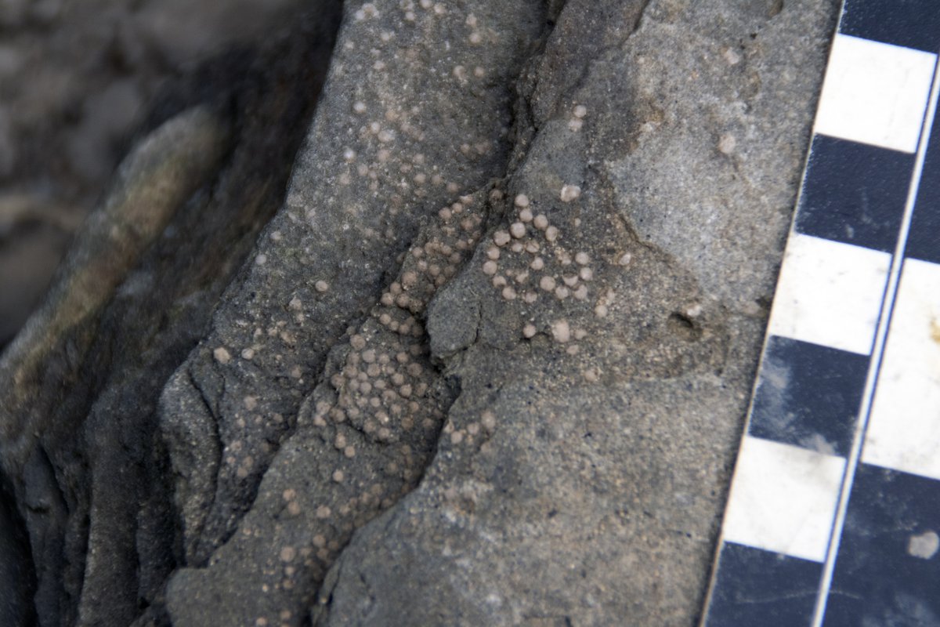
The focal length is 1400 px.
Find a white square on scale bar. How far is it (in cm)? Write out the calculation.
Pixel: (783, 498)
Opposite edges: (765, 440), (803, 559)
Size in pixels = √((803 - 765)² + (559 - 440)²) = 125 px
Actual size ≈ 1.1 cm
Distance = focal length · actual size / size in pixels = 1400 · 1.1 / 125 = 12.3 cm
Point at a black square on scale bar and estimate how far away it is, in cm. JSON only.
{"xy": [808, 395], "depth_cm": 12.6}
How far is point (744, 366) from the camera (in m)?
0.12
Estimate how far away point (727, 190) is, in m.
0.13
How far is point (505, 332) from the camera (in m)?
0.12
